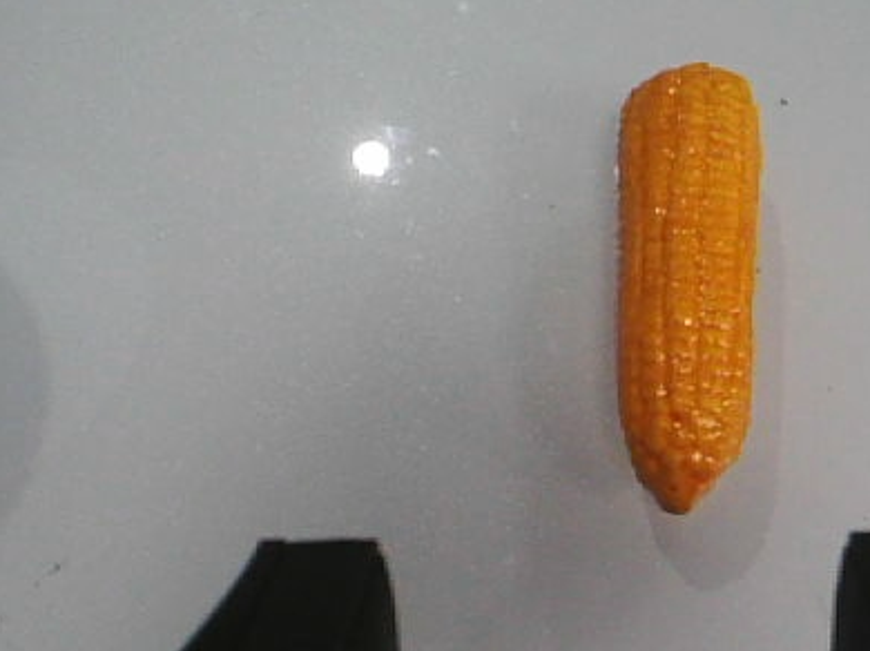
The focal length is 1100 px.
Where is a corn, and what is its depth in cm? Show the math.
Location: (688, 317)
Edges: (686, 514), (692, 63)
Apparent span = √((692 − 686)² + (514 − 63)²) = 451 px
True span ≈ 13.2 cm
Distance from the camera = focal length × true span ÷ apparent span = 1100 × 13.2 ÷ 451 = 32.2 cm
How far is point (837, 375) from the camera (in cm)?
33.6
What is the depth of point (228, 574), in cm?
31.4
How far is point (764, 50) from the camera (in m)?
0.38
